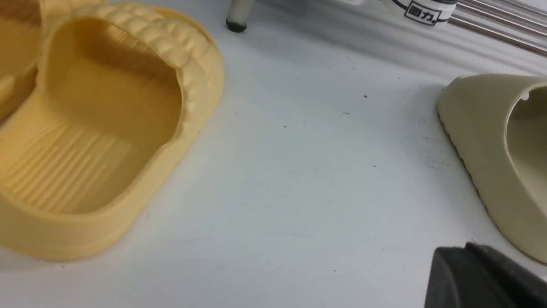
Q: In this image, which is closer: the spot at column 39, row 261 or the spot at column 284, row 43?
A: The spot at column 39, row 261 is the nearer one.
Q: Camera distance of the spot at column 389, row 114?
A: About 17.7 inches.
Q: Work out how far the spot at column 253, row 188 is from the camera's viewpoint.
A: 12.3 inches.
